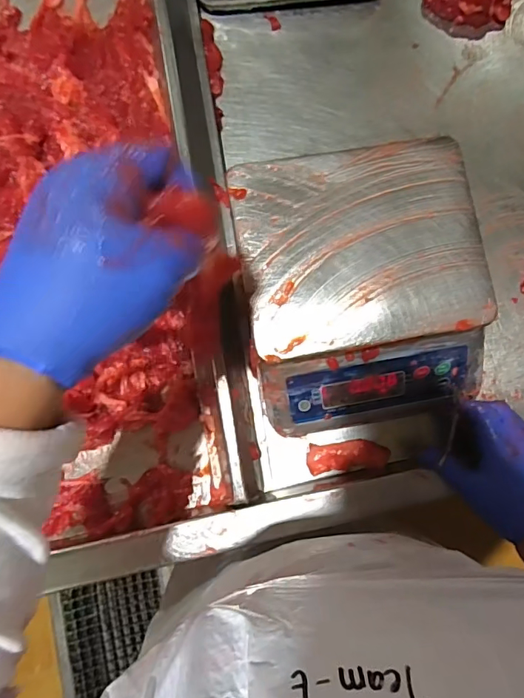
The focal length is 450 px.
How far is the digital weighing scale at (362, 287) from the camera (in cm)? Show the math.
Endpoints: (352, 148), (391, 417)
True size: about 26.6 cm
Apparent size = sqrt((391 - 352)^2 + (417 - 148)^2) = 272 px
Depth = focal length * true size / apparent size = 450 * 26.6 / 272 = 44.0 cm
